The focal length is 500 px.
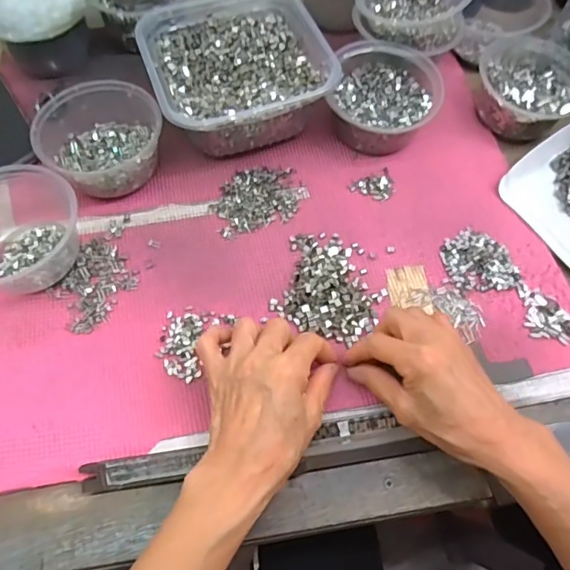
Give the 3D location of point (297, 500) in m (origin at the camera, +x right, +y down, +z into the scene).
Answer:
(0.009, 0.159, 0.368)

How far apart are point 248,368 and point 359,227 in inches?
7.86

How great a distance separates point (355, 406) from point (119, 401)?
18.6 cm

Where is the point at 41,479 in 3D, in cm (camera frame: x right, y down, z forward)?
(-17.7, 14.1, 36.2)

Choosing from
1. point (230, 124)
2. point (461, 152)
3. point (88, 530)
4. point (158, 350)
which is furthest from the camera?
point (461, 152)

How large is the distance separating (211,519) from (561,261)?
0.374 meters

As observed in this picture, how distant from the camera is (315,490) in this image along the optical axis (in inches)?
14.64

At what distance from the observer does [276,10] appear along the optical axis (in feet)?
1.738

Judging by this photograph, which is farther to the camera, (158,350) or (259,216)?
(259,216)

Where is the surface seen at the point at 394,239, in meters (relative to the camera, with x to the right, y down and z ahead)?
(0.102, -0.042, 0.467)

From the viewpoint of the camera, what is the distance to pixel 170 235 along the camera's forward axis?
467 millimetres

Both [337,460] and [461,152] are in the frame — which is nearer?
[337,460]

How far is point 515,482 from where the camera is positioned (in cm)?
31.2

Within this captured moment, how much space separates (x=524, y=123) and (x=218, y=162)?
31.1 cm

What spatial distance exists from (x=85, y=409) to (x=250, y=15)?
0.425 metres

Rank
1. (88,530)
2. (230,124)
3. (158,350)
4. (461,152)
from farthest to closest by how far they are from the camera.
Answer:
(461,152)
(230,124)
(158,350)
(88,530)

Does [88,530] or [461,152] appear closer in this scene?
[88,530]

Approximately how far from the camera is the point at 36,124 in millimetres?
454

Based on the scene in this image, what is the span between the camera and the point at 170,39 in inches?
19.95

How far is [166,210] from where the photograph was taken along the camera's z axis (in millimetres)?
480

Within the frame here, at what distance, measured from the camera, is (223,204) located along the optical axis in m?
0.480

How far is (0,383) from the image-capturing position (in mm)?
395

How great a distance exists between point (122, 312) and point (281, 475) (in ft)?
0.664
